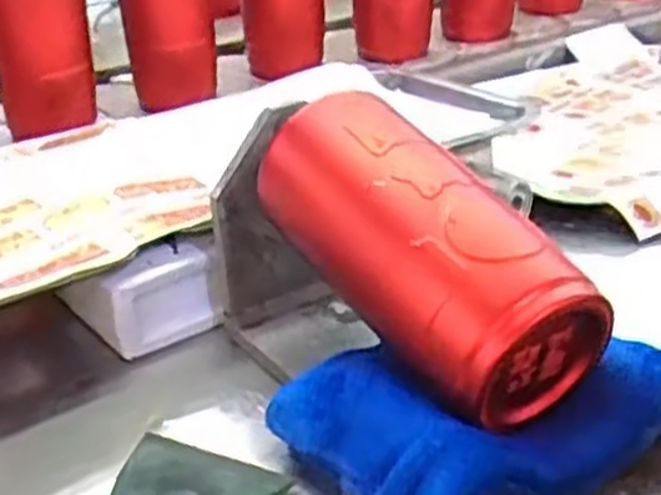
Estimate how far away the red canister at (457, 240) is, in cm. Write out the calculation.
Edge pixels: (285, 118), (573, 387)
Actual size ~ 17.7 cm
Size in the image = sqrt((573 - 285)**2 + (387 - 118)**2) = 394 px
Focal length ~ 900 px
Depth = focal length * actual size / size in the image = 900 * 17.7 / 394 = 40.4 cm
